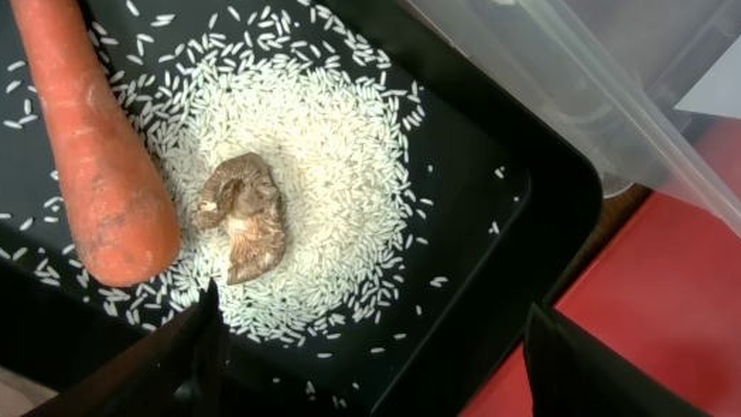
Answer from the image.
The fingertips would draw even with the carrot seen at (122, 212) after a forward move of 2.6 in.
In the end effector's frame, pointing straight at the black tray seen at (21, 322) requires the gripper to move down.
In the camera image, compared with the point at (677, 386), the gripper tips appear higher.
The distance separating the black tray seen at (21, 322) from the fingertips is 6.2 in.
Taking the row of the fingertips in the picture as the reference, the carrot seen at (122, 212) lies above it.
